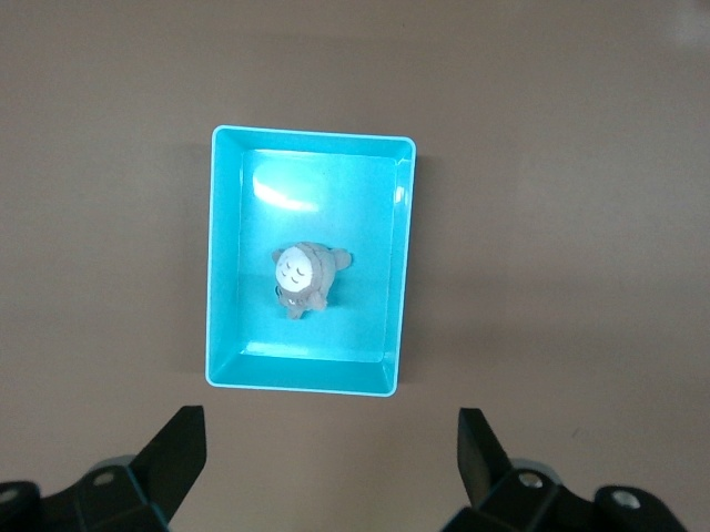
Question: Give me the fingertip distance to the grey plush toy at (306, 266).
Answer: Approximately 39.4 cm

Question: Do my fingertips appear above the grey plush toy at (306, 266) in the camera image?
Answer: No

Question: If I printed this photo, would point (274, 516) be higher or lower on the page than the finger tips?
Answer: Lower

